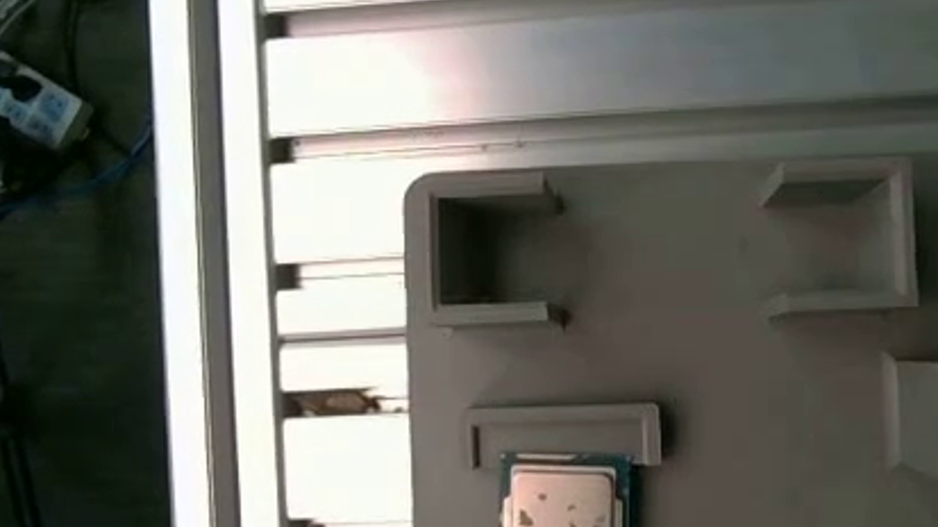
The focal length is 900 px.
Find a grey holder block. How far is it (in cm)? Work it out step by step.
Pixel: (868, 187)
Edge pixels: (834, 159), (843, 309)
Size in the image = √((843 - 834)² + (309 - 159)²) = 150 px
True size ≈ 3.8 cm
Distance = focal length · true size / size in the image = 900 · 3.8 / 150 = 22.8 cm
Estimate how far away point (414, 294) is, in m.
0.273
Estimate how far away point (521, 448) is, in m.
0.260
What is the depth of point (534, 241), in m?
0.269
